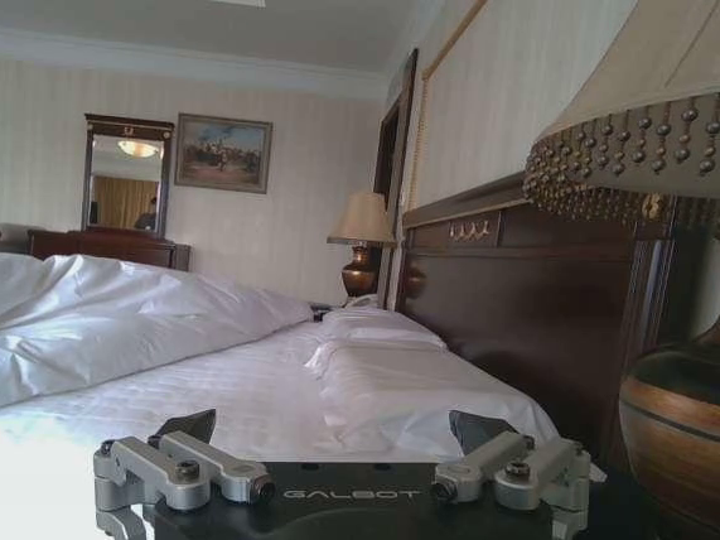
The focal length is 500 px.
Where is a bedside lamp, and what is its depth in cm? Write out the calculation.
Location: (362, 227)
Endpoints: (350, 198), (373, 283)
Size in the image = √((373 − 350)² + (283 − 198)²) = 88 px
True size ≈ 53.9 cm
Distance = focal length × true size / size in the image = 500 × 53.9 / 88 = 306.2 cm
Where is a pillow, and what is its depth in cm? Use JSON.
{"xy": [351, 324], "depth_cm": 184.3}
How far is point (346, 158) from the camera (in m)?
4.27
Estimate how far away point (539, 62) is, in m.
1.36
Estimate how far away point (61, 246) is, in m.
3.81
